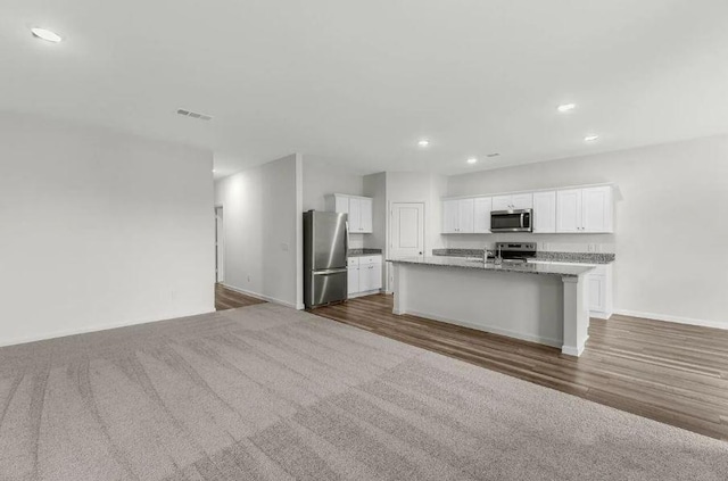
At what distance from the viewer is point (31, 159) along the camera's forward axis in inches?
160

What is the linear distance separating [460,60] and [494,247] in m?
4.93

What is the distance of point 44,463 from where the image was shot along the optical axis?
1.91 meters

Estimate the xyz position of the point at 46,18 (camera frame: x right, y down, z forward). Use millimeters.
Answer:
(-2192, -1530, 2178)

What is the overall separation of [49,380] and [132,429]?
5.01 ft

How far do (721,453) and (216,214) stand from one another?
988 cm

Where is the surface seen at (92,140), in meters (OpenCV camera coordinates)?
(-3.86, -1.42, 4.49)

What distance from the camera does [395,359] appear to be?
348cm

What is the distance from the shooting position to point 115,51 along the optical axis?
258 centimetres

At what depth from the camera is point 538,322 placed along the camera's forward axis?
4.04 metres

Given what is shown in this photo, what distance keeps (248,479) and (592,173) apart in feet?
21.9

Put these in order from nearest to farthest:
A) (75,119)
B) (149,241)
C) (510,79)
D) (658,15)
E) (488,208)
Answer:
(658,15), (510,79), (75,119), (149,241), (488,208)

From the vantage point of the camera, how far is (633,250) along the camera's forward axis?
17.4ft

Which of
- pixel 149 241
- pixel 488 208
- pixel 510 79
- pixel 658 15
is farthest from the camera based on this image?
pixel 488 208

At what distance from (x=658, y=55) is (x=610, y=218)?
11.1 feet

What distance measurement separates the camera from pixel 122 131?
181 inches

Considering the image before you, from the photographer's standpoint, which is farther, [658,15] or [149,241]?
[149,241]

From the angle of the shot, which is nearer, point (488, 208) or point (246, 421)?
point (246, 421)

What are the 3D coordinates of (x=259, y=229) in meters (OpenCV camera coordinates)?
(-2.26, -0.25, 6.86)

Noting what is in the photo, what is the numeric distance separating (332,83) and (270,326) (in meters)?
3.43

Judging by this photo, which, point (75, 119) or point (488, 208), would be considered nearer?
point (75, 119)

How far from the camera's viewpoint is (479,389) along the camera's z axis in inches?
111

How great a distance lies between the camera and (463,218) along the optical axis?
7105 mm
